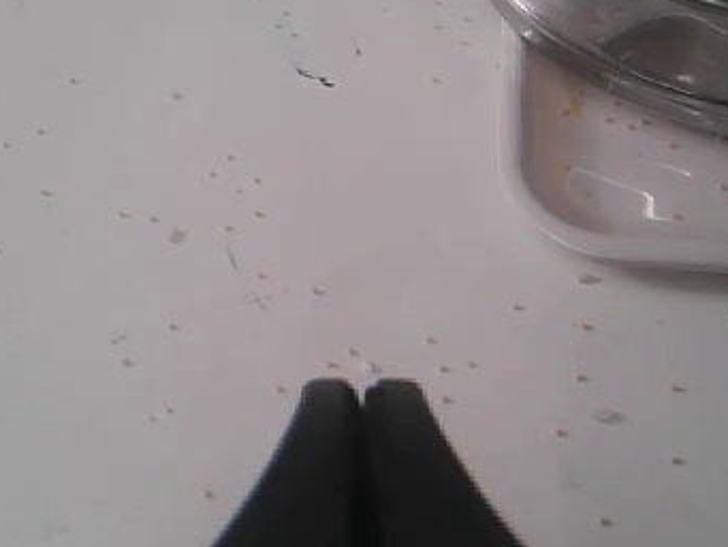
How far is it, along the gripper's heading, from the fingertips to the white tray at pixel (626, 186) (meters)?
0.162
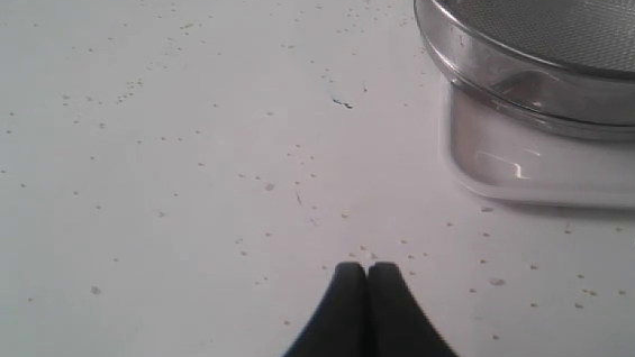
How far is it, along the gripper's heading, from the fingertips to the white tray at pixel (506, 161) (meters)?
0.162
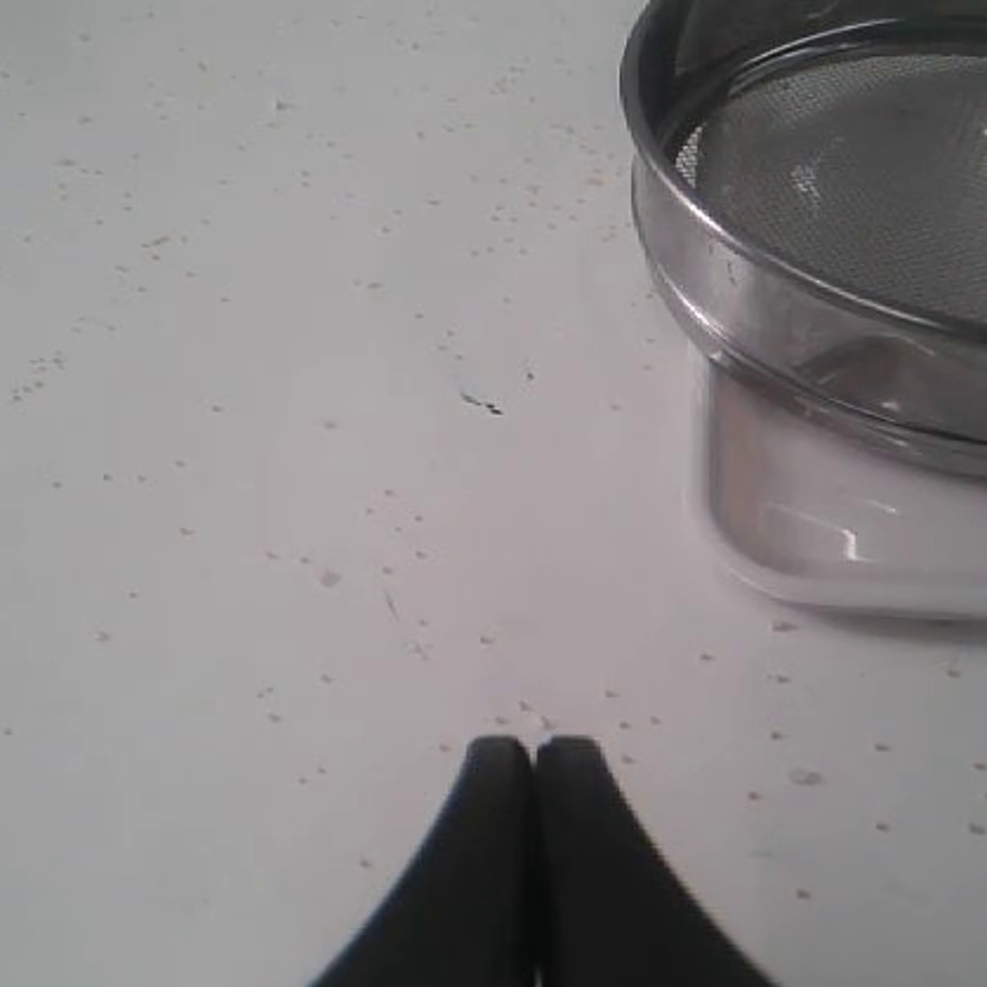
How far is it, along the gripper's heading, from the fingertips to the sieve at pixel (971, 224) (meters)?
0.236
